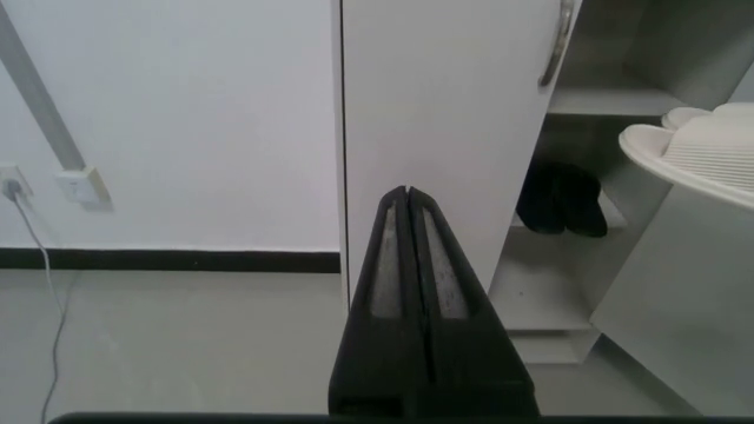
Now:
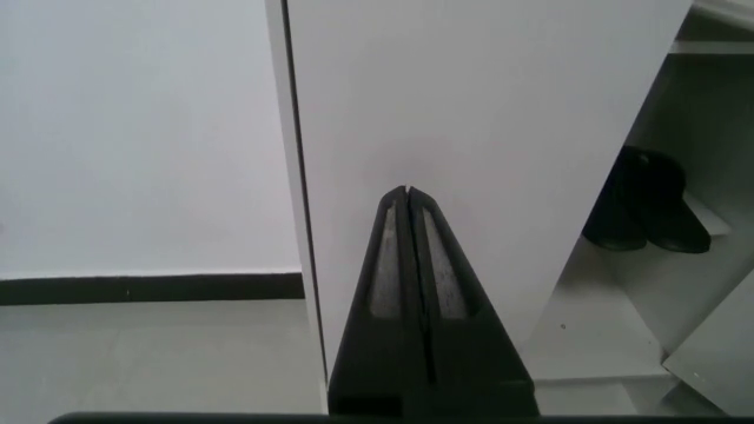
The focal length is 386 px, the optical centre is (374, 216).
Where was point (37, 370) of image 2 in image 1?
[135, 316]
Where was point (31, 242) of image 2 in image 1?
[132, 222]
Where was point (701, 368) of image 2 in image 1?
[608, 317]
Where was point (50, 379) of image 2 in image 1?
[145, 323]
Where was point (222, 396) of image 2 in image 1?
[272, 338]
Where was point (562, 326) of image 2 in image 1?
[520, 292]
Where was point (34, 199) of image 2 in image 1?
[141, 191]
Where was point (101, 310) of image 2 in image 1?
[176, 276]
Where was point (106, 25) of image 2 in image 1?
[214, 76]
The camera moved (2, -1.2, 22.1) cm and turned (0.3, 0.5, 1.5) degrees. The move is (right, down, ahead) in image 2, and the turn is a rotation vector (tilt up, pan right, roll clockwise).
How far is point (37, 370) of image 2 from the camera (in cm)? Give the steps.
Same point in image 1: (135, 316)
Lens distortion: small
Without the rotation = (135, 316) rotated by (-0.3, -0.5, -1.5) degrees = (133, 325)
Parallax in x = 133 - 37 = 96 px
Pixels from centre = 133 - 374 = -241 px
Depth = (focal length * move right - pixels from centre * move ahead) / parallax = (386 * 2 - (-241) * 22.1) / 96 = (772 - (-5326.1)) / 96 = 6098.1 / 96 = 63.5 cm
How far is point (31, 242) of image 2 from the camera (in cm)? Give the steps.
Same point in image 1: (132, 222)
Lens distortion: small
Without the rotation = (132, 222) rotated by (-0.3, -0.5, -1.5) degrees = (128, 230)
Parallax in x = 128 - 31 = 97 px
Pixels from centre = 128 - 374 = -246 px
Depth = (focal length * move right - pixels from centre * move ahead) / parallax = (386 * 2 - (-246) * 22.1) / 97 = (772 - (-5436.6)) / 97 = 6208.6 / 97 = 64.0 cm
